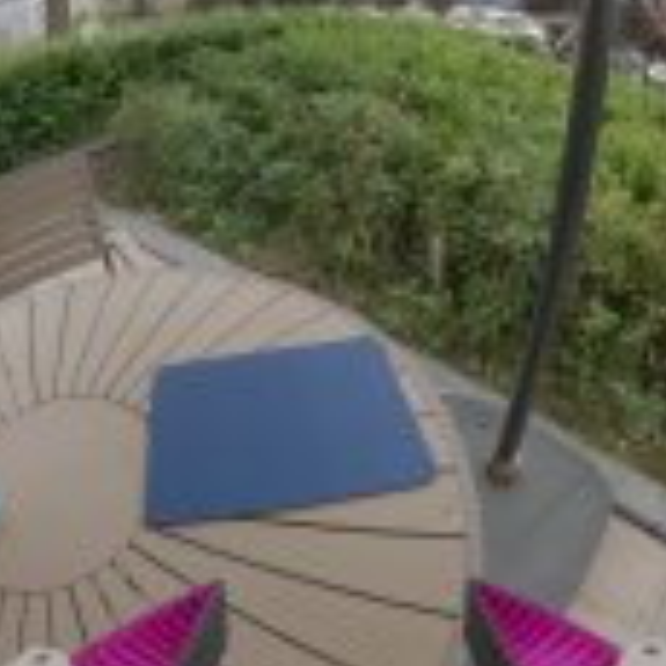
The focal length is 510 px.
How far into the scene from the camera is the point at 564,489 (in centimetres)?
113.2

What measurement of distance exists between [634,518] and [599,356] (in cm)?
48.5

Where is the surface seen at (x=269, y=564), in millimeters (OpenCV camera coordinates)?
(-50, 175, 358)

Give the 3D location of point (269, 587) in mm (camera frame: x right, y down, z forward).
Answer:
(-49, 187, 341)

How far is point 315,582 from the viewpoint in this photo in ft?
1.14

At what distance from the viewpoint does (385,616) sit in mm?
321

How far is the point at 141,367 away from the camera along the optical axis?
0.55m

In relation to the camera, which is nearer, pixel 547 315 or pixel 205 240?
pixel 547 315

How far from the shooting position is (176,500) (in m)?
0.40

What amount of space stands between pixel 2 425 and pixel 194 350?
0.24m

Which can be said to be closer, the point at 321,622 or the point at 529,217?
the point at 321,622

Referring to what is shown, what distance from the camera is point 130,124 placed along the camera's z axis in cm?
252.1

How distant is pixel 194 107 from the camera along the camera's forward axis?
225.9 cm

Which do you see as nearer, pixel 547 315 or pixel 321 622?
pixel 321 622

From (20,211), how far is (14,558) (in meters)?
0.93

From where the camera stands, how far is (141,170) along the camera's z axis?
2.60m

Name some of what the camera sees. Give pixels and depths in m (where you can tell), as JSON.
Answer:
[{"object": "green hedge", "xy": [454, 159]}, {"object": "dark pole", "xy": [582, 101], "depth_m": 0.598}]

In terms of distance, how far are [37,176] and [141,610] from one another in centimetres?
105.1
